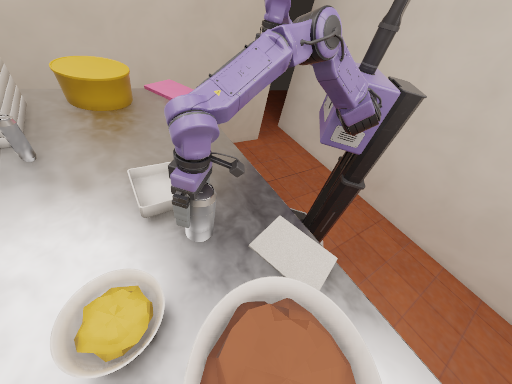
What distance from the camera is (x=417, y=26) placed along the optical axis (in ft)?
5.13

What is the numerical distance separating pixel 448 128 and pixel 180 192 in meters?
2.03

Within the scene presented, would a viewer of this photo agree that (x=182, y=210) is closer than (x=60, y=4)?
Yes

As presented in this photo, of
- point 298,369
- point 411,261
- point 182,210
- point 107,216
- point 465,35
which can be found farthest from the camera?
point 411,261

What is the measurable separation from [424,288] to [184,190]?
2.05 meters

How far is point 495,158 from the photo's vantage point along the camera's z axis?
140.8cm

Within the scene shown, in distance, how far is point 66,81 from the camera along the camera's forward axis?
30.27 inches

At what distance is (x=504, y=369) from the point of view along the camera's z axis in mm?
1323

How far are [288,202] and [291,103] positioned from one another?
4.997ft

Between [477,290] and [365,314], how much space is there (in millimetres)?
1992

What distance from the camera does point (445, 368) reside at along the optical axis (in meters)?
1.26

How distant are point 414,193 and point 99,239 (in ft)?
7.40

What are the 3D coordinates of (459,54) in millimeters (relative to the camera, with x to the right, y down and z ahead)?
(1392, -940, 1423)

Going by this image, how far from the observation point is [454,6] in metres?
1.39

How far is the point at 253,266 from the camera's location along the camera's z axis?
51.3cm

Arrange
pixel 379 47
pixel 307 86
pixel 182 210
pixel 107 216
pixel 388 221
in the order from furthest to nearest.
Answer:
pixel 307 86 > pixel 388 221 > pixel 379 47 > pixel 107 216 > pixel 182 210

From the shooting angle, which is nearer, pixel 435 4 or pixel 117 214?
pixel 117 214

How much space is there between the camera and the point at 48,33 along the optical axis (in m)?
1.22

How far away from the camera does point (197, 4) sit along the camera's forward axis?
1.49 metres

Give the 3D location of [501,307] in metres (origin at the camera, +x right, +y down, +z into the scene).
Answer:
(1.859, 0.875, 1.576)

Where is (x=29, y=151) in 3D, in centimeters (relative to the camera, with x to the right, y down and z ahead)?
(-63.7, -11.4, 58.5)

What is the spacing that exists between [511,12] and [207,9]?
1.90 m

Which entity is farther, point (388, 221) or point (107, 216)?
point (388, 221)
